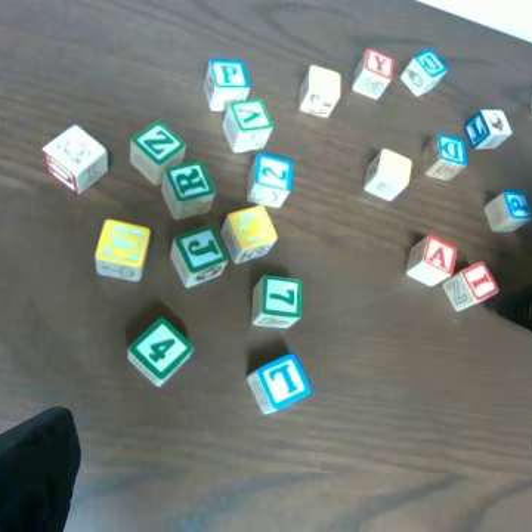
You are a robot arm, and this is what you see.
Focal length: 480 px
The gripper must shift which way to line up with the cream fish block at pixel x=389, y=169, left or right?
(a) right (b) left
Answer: a
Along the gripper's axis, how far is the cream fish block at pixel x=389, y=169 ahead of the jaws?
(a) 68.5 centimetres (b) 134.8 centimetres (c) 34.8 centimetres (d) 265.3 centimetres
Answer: c
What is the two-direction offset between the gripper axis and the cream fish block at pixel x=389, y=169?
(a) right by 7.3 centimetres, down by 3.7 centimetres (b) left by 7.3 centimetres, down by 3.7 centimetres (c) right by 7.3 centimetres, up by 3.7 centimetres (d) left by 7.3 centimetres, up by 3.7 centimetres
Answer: a
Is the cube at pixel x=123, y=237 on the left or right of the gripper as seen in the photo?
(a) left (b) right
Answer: a
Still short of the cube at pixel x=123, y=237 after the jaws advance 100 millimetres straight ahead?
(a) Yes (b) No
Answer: a
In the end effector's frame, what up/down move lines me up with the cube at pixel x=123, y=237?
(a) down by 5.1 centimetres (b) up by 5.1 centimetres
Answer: a
